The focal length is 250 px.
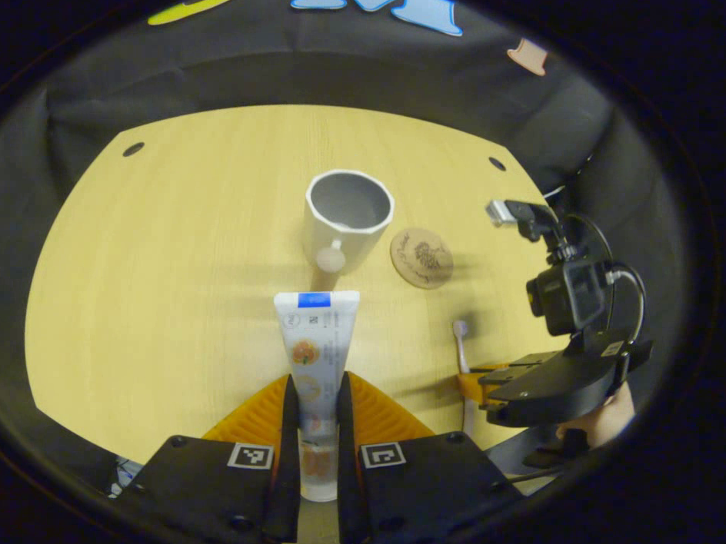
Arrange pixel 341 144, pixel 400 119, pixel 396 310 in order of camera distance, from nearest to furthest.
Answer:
1. pixel 396 310
2. pixel 341 144
3. pixel 400 119

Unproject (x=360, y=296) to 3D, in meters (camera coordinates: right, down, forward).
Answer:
(-0.003, 0.033, 0.289)

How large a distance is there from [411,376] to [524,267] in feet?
0.974

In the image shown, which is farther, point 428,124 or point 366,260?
point 428,124

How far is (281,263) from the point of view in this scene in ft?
0.915

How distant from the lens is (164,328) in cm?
20.8

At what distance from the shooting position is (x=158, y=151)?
0.995 feet

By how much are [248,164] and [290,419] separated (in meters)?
0.398

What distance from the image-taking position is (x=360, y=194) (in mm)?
260

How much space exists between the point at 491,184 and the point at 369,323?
1.387 ft

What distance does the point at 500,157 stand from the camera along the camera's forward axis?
1.703ft

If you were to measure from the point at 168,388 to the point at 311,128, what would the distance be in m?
0.543

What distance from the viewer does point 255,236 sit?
0.285 m

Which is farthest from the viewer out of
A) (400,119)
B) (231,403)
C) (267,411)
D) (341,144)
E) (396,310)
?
(400,119)

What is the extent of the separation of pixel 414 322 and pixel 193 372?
0.268 m

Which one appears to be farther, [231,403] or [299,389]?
[231,403]

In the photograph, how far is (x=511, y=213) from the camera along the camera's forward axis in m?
0.177

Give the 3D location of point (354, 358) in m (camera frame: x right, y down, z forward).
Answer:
(-0.006, 0.109, 0.258)

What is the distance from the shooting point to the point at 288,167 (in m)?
0.345

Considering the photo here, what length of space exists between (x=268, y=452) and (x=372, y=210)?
10.26 inches

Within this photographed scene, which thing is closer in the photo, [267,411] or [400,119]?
[267,411]

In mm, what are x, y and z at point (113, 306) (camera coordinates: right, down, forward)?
(-317, 49, 190)

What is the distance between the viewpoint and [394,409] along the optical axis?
0.104 meters
